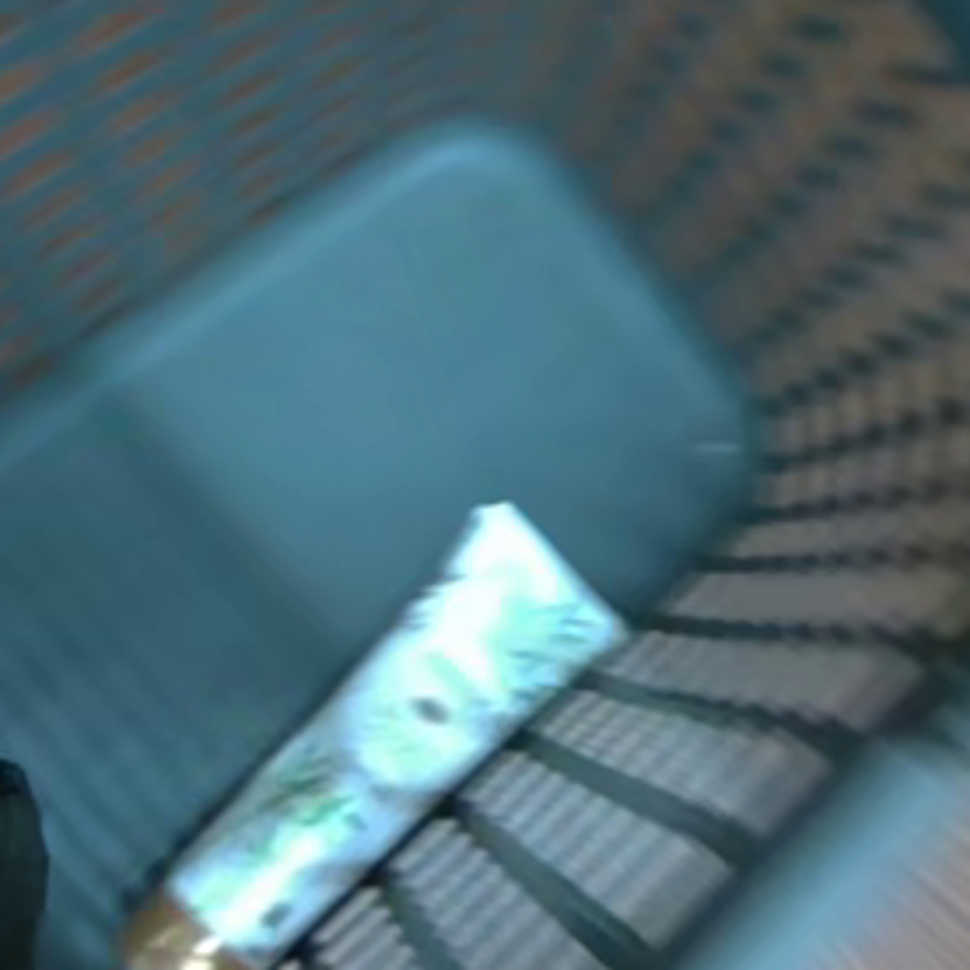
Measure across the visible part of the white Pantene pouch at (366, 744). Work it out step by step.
Real size ≈ 21.3 cm
Opposite edges: (129, 967), (561, 563)
Apparent size = √((561 − 129)² + (967 − 563)²) = 591 px
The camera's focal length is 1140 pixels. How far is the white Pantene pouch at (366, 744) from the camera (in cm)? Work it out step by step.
Depth = focal length × real size / apparent size = 1140 × 21.3 / 591 = 41.1 cm
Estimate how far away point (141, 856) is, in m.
0.428
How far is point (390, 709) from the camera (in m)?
0.429
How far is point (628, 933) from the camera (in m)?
0.271
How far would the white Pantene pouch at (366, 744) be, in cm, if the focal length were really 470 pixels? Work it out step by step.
Depth = focal length × real size / apparent size = 470 × 21.3 / 591 = 16.9 cm
